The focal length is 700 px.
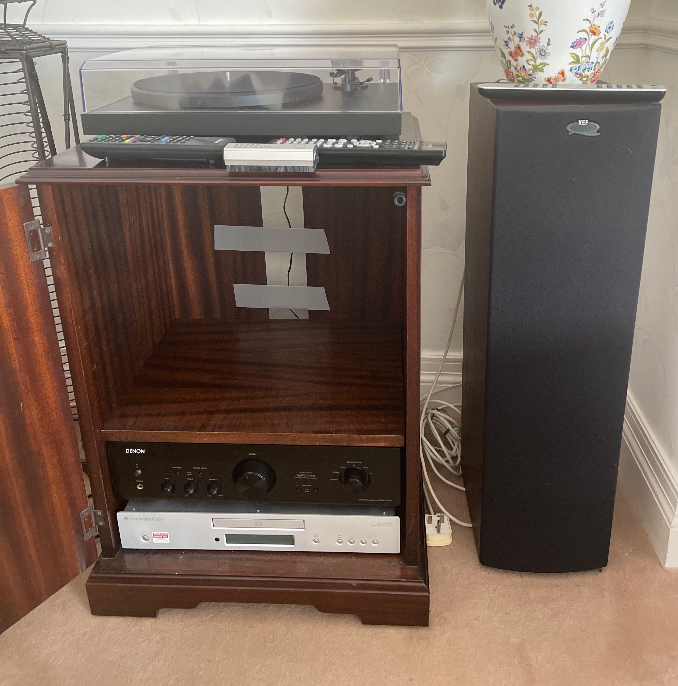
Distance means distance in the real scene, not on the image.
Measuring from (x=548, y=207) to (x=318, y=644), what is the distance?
28.8 inches

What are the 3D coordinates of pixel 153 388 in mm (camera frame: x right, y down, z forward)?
(-303, 75, 1137)

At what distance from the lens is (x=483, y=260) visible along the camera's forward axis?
1020 millimetres

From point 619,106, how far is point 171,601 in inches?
38.2

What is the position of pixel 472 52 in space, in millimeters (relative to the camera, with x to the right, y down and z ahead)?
(251, -545, 1305)

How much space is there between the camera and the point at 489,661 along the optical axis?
3.42 ft

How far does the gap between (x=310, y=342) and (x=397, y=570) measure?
1.39 feet

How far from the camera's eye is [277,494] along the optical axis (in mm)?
1077

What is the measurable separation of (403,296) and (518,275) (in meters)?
0.19

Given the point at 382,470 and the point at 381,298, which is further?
the point at 381,298

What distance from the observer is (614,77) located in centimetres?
131

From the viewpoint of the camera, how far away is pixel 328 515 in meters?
1.08

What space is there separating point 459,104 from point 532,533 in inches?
31.7

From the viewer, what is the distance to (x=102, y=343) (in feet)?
3.42

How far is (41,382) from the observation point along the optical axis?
94cm

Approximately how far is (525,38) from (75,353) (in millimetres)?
756

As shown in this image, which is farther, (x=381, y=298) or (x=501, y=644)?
(x=381, y=298)

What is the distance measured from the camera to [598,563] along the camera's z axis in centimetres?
117

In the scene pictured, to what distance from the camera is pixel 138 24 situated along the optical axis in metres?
1.30

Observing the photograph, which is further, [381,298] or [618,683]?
[381,298]

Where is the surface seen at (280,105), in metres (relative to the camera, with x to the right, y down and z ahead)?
(-0.08, -0.31, 0.91)
